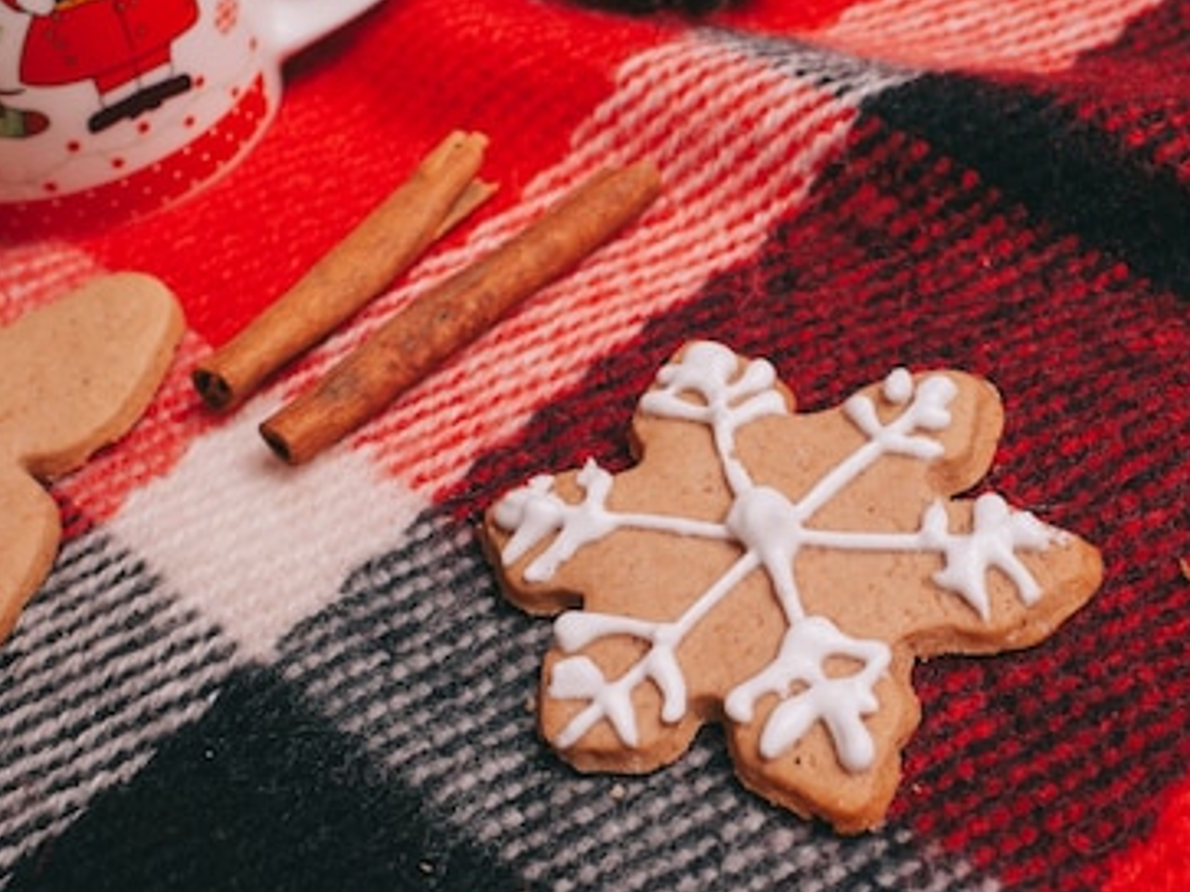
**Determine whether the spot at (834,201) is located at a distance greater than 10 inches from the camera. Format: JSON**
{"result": true}

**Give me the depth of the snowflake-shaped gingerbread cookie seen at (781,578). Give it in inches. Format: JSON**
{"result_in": 13.6}

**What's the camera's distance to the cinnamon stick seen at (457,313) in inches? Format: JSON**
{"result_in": 15.2}

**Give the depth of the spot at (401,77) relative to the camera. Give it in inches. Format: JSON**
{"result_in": 17.3}

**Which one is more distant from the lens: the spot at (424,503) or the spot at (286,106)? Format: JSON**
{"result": "spot at (286,106)"}

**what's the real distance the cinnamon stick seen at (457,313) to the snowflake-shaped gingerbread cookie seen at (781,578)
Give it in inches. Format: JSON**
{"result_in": 3.1}

